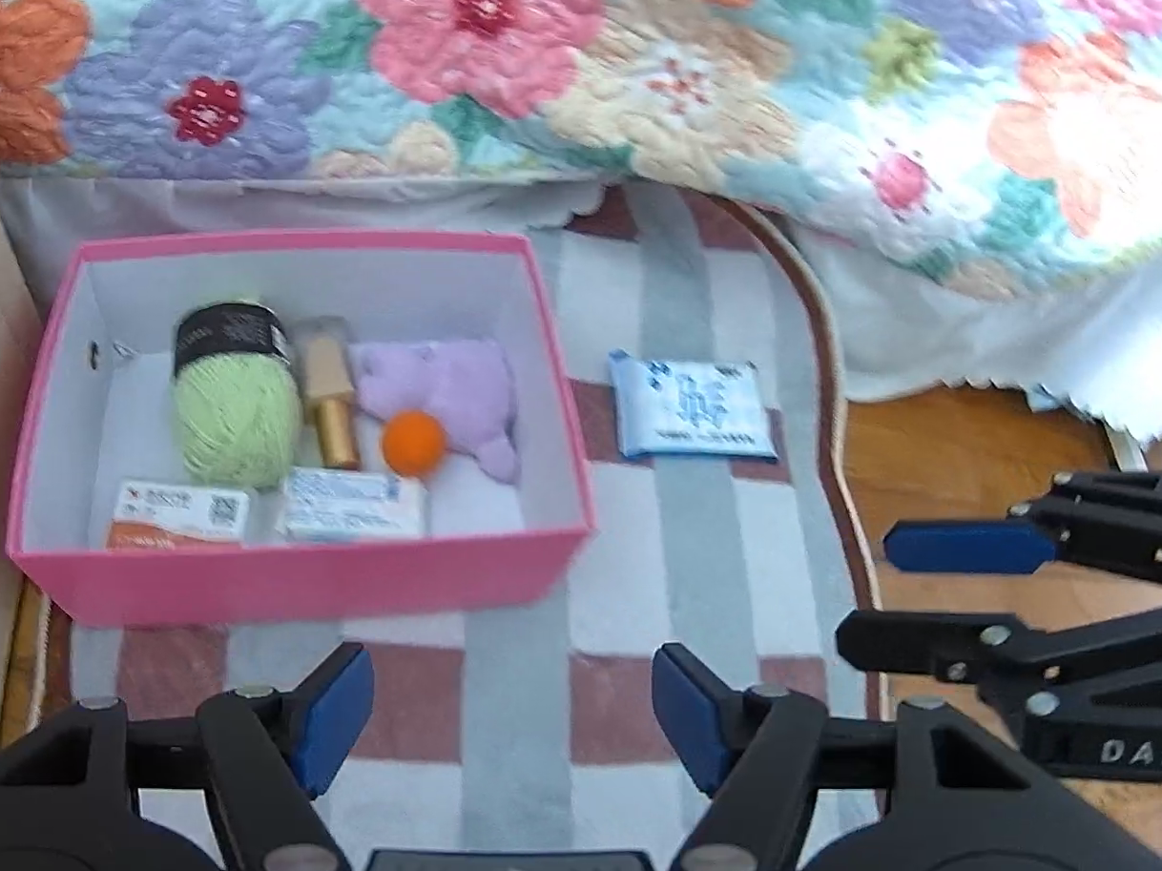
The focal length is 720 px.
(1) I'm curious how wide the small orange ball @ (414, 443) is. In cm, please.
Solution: Just about 4.2 centimeters.
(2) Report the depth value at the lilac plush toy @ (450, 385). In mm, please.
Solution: It's roughly 448 millimeters from the lens.
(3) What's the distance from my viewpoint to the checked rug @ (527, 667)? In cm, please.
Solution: Somewhere near 41.3 centimeters.
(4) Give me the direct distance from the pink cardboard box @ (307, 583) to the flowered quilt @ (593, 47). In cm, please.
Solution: Roughly 36.5 centimeters.
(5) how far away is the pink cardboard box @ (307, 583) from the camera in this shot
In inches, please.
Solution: Looks like 13.6 inches.
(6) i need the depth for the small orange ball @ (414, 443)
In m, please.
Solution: It's 0.422 meters away.
